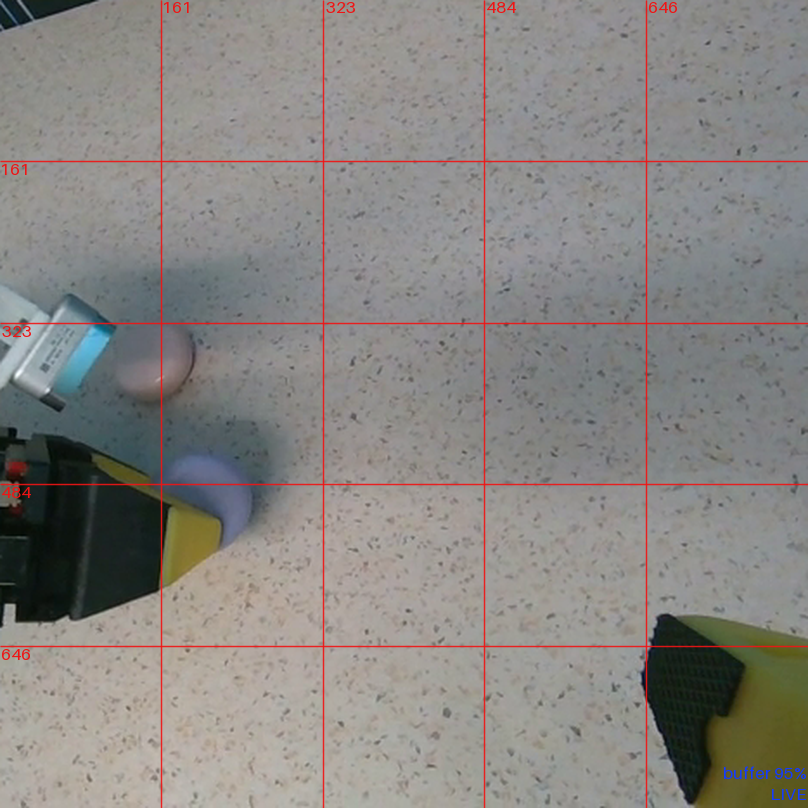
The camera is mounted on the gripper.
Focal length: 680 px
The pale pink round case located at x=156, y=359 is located 31.3 centimeters from the end effector's fingertips.
